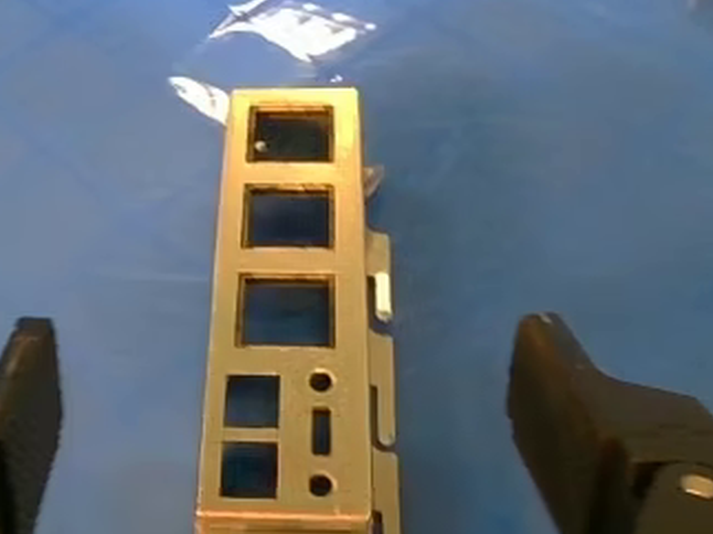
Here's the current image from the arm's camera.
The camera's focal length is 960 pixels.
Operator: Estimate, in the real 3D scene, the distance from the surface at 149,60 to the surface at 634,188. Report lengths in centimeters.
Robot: 11.8 cm
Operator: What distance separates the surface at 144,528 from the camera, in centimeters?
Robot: 16.5 cm
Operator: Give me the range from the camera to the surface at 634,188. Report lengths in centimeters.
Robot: 22.0 cm
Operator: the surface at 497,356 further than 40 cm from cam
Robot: no
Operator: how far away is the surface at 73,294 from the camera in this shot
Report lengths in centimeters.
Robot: 19.4 cm
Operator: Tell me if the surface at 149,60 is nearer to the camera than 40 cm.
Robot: yes
